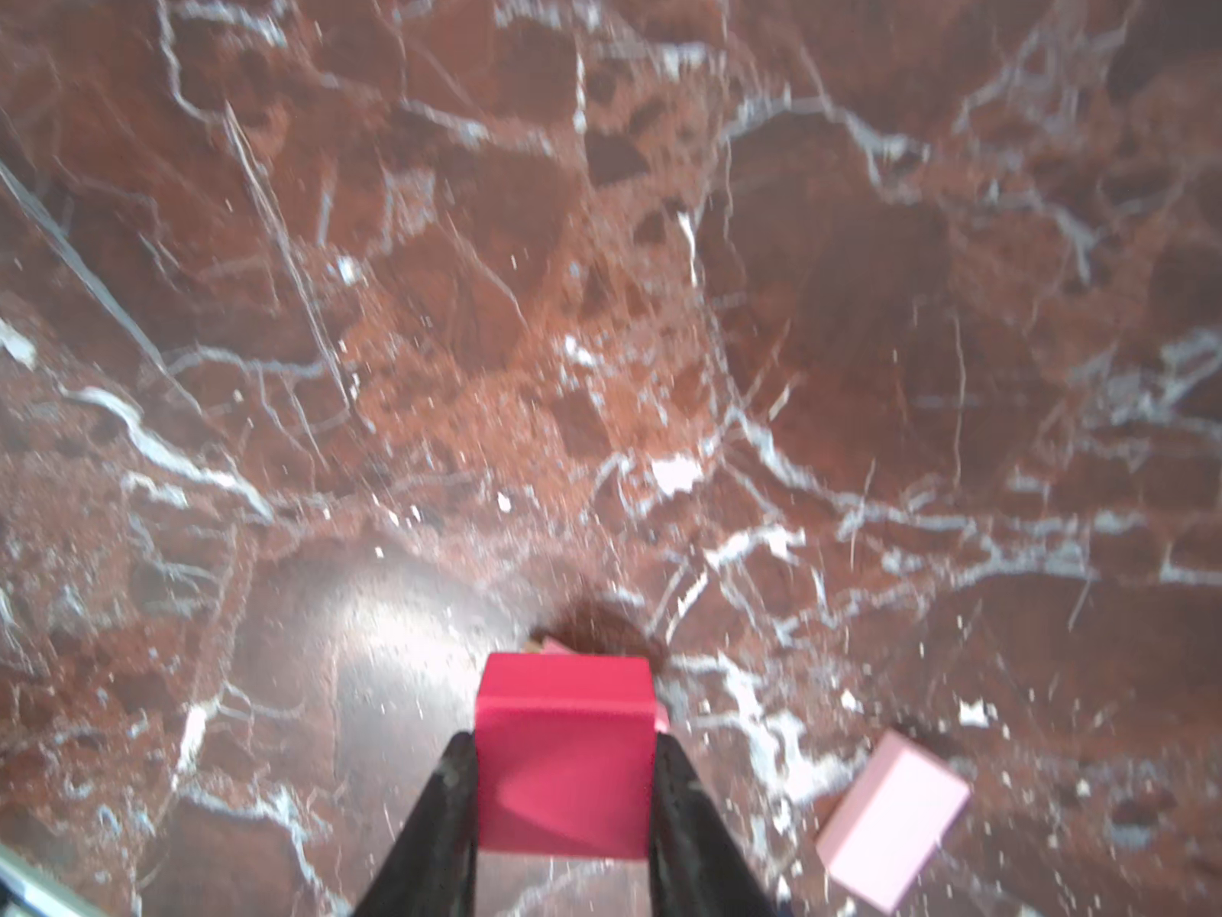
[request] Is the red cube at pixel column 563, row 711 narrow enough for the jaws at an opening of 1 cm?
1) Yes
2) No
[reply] 2
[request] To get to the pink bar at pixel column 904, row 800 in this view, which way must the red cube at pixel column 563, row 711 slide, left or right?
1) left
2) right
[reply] 2
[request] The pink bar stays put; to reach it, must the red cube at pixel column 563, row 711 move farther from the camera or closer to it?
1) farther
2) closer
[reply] 1
